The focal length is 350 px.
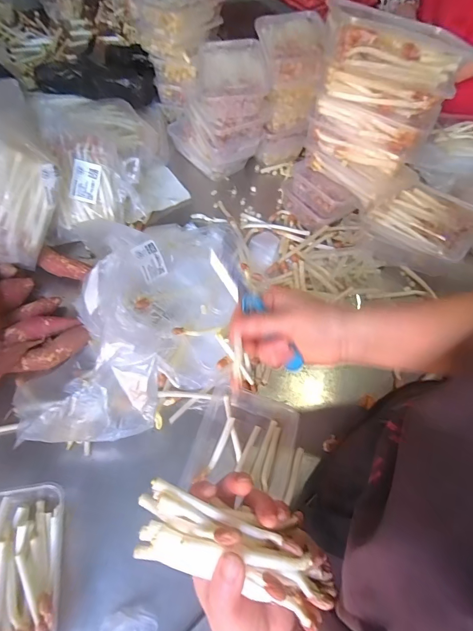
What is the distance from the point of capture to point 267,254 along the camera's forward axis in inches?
23.18

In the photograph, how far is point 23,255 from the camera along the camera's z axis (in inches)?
18.91

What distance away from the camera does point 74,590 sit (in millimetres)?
366

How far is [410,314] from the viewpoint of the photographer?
329 millimetres

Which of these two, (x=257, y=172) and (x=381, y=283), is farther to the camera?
(x=257, y=172)

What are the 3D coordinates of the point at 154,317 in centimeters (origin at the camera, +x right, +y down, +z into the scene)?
(-12.1, 0.2, 50.1)

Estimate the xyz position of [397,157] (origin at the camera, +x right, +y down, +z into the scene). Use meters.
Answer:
(0.223, -0.223, 0.498)

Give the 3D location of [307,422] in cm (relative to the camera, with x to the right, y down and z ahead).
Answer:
(9.3, 14.2, 47.8)

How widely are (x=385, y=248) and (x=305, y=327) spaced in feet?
1.171

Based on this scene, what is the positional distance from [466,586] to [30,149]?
1.932ft

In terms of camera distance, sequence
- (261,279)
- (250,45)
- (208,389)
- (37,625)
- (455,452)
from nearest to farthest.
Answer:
(455,452) → (37,625) → (208,389) → (261,279) → (250,45)

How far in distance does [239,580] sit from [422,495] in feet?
0.429

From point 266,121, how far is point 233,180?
0.441 feet

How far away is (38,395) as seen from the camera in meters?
0.411

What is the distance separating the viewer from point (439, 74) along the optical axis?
41.1 cm

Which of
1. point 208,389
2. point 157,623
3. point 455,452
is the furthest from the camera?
point 208,389

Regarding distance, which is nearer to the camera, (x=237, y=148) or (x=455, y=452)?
(x=455, y=452)

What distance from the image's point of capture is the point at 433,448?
0.226 metres

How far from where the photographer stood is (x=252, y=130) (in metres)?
0.604

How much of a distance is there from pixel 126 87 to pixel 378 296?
618mm

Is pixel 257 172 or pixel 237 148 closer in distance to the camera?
pixel 237 148

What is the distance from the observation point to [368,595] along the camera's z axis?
0.662ft

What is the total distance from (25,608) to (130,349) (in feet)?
0.840
